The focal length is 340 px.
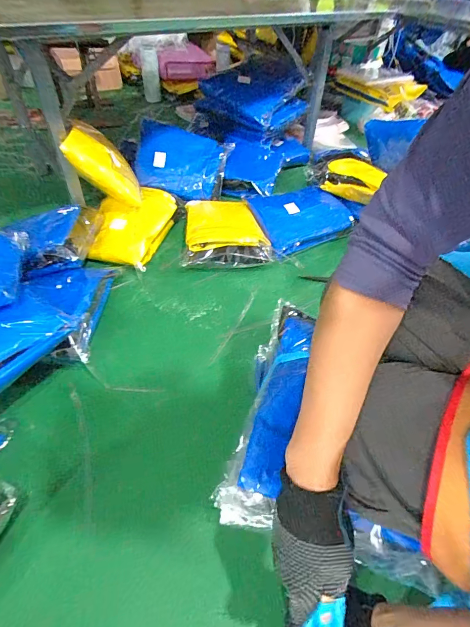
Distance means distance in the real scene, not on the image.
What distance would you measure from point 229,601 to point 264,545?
72mm

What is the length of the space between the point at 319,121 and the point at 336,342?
4.401 feet

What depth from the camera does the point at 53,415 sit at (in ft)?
1.954

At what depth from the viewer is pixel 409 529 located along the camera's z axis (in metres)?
0.296

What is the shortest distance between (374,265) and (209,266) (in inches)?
22.51

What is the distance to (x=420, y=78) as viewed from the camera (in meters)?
1.605

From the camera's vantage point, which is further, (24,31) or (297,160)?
(297,160)

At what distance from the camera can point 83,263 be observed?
2.521 feet

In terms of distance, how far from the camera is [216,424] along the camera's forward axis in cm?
59.0

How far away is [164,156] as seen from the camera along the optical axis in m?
0.927

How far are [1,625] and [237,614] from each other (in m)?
0.280

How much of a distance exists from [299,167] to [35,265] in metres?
0.929

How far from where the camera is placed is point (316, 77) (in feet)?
3.849

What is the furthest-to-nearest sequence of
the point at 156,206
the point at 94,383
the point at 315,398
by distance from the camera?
the point at 156,206 → the point at 94,383 → the point at 315,398

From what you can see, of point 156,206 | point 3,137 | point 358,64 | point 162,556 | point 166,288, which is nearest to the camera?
point 162,556

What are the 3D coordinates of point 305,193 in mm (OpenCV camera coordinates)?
(204, -347, 966)

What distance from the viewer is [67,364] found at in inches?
25.32

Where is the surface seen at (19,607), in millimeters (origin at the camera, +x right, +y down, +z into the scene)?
(-262, 358, 453)

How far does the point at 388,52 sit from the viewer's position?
175.2cm

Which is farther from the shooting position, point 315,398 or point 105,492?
point 105,492

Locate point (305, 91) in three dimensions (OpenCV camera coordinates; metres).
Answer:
(0.251, -0.793, 1.181)

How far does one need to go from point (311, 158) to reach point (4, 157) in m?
1.017

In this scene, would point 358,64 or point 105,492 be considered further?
point 358,64
